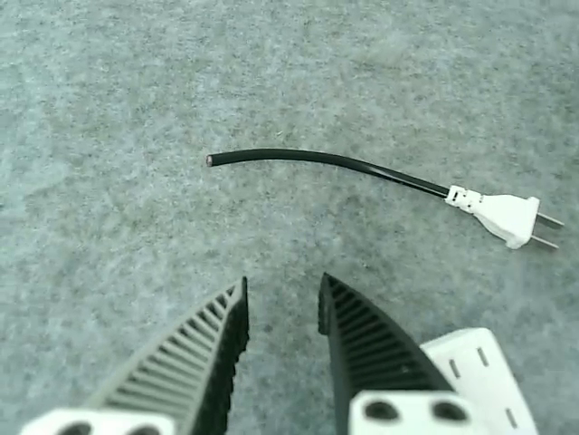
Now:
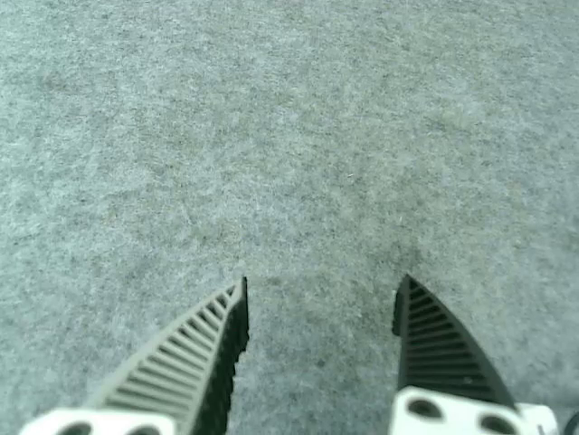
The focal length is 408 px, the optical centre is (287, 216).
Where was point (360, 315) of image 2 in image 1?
[304, 273]
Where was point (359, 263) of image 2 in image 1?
[298, 221]
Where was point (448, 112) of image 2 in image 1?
[375, 51]
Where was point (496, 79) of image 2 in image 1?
[422, 8]
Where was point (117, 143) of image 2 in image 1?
[29, 140]
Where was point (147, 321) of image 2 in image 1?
[83, 317]
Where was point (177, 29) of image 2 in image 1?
[78, 8]
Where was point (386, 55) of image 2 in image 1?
[306, 1]
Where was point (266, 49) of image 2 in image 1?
[177, 15]
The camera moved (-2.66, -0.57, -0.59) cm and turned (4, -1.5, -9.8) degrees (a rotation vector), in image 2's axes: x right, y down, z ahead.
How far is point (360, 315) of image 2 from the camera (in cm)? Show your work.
Match in image 1: (304, 273)
Lens distortion: small
Without the rotation = (304, 273) rotated by (-4, 1.5, 9.8) degrees = (302, 305)
Disparity in x = 302 − 360 = -58 px
Pixels from centre = 302 − 287 = 15 px
Depth = (focal length × move right − pixels from centre × move ahead) ÷ disparity = (408 × (-2.66) − 15 × (-0.59)) ÷ (-58) = (-1085.28 − (-8.85)) ÷ (-58) = -1076.43 ÷ (-58) = 18.6 cm
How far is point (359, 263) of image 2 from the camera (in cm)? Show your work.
Match in image 1: (298, 221)
Lens distortion: small
Without the rotation = (298, 221) rotated by (-4, 1.5, 9.8) degrees = (305, 252)
Disparity in x = 305 − 359 = -54 px
Pixels from centre = 305 − 287 = 18 px
Depth = (focal length × move right − pixels from centre × move ahead) ÷ disparity = (408 × (-2.66) − 18 × (-0.59)) ÷ (-54) = (-1085.28 − (-10.62)) ÷ (-54) = -1074.66 ÷ (-54) = 19.9 cm
